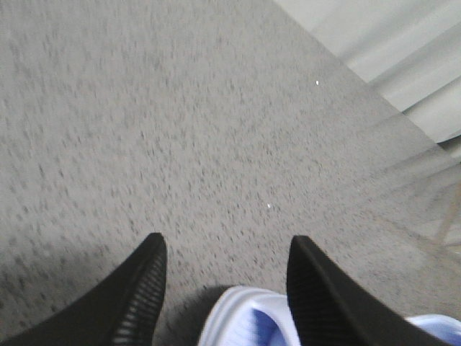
In the wrist view, how should the gripper be shifted to sit in line with the slipper at (248,321), in centimeters?
1.0 centimetres right; 6.6 centimetres down

How far forward must the end effector still travel before its fingertips draw level with the slipper at (248,321), in centimeters?
Approximately 4.1 centimetres

